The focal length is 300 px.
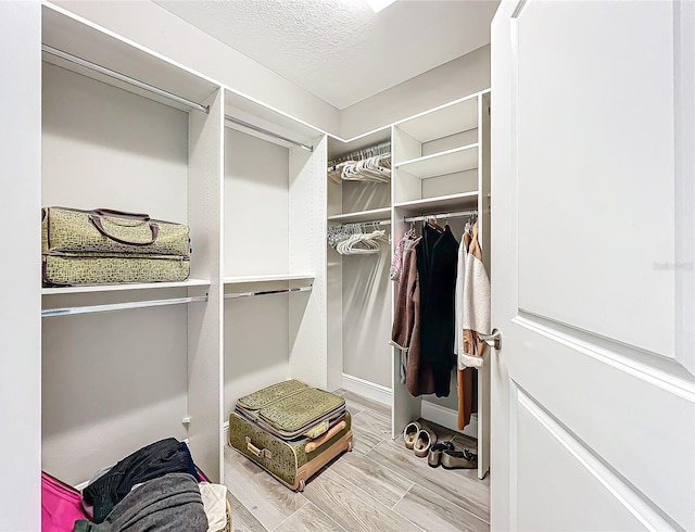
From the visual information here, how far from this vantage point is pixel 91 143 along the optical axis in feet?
4.94

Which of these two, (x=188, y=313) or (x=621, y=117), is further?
(x=188, y=313)

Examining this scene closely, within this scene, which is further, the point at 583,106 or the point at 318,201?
the point at 318,201

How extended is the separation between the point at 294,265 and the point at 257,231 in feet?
1.30

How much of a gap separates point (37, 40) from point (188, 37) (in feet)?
4.89

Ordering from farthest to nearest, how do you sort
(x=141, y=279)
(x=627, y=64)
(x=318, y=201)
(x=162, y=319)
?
1. (x=318, y=201)
2. (x=162, y=319)
3. (x=141, y=279)
4. (x=627, y=64)

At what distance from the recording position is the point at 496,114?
1032mm

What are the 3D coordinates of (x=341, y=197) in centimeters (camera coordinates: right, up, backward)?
(-6, 65, -285)

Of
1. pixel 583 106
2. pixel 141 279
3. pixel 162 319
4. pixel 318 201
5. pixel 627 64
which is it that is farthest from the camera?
pixel 318 201

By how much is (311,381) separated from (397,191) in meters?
1.56

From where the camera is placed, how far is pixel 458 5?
1718 mm

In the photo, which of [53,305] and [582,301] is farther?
[53,305]

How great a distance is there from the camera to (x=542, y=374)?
2.44 feet

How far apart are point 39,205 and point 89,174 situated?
1002 millimetres

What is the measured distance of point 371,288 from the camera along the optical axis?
2.64 m

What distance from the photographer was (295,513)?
4.85 feet

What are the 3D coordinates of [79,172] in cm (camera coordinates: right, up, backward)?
(-131, 46, -148)

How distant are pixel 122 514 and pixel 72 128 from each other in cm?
168

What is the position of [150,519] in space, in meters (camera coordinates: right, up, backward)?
(-0.67, -0.86, -1.02)

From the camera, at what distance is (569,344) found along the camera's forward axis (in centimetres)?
64

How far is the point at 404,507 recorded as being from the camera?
4.95 feet

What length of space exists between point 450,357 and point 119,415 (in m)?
1.89

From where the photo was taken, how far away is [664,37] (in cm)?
43
